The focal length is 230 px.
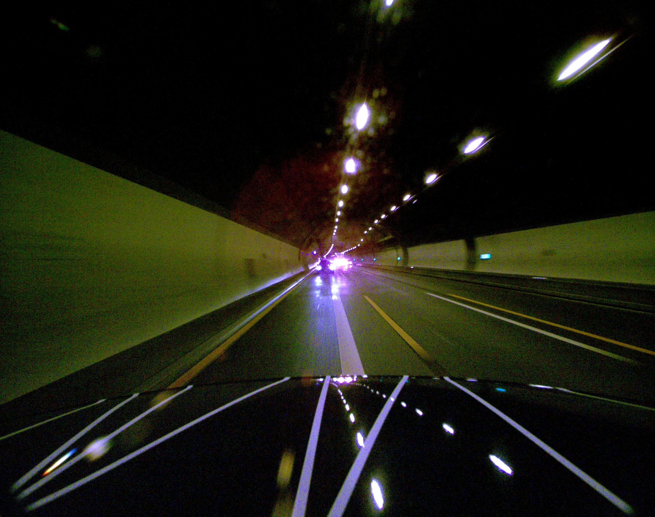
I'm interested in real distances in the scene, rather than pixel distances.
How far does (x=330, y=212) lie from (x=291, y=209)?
39.9 feet

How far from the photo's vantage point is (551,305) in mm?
7500

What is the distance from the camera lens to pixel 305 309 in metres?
7.81

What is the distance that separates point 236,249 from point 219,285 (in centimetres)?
213

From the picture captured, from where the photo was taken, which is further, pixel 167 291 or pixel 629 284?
pixel 629 284

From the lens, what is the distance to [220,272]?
26.1ft

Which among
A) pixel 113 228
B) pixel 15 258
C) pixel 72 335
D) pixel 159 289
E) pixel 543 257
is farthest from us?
pixel 543 257

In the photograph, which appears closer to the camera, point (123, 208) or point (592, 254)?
point (123, 208)

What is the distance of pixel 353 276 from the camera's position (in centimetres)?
2147

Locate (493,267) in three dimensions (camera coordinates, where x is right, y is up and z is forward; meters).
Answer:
(13.01, -0.50, 18.12)

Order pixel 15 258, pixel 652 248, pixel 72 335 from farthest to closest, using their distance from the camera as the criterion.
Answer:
1. pixel 652 248
2. pixel 72 335
3. pixel 15 258

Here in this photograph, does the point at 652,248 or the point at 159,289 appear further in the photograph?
the point at 652,248

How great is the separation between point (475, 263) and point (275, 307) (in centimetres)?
1925

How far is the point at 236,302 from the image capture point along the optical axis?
27.7ft

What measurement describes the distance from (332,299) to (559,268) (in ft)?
43.9

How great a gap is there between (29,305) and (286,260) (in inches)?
694

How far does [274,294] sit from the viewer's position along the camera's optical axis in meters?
10.8

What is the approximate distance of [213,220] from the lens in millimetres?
7145

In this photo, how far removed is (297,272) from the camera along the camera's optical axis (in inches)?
1004

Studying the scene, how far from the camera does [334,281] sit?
55.9 ft

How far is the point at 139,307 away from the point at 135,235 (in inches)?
55.2

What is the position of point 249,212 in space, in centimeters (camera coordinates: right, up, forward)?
(-335, 204, 967)

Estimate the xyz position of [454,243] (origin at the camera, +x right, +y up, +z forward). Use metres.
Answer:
(12.82, 1.73, 23.37)
